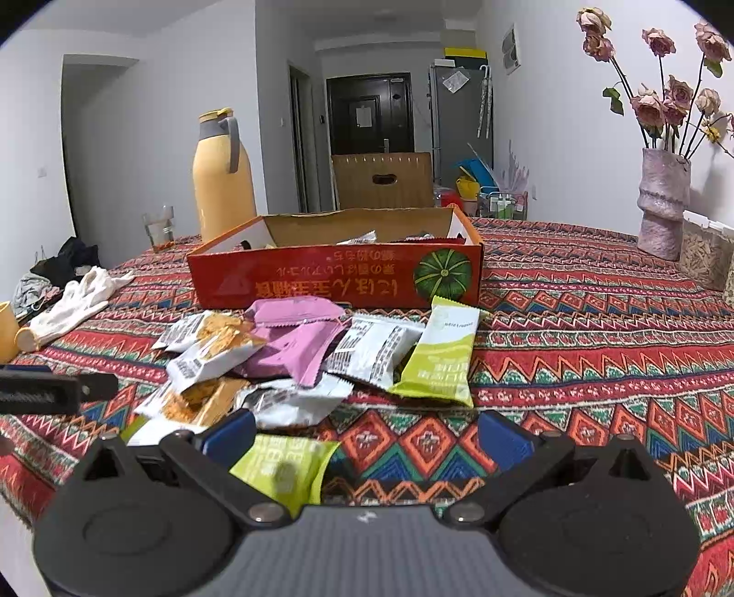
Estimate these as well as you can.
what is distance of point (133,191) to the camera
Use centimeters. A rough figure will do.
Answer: 271 cm
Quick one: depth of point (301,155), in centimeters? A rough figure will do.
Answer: 346 cm
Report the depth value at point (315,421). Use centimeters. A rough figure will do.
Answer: 20 cm
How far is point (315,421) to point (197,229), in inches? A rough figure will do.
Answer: 130 in
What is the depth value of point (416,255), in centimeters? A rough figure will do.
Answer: 32 cm
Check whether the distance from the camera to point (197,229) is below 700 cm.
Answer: yes
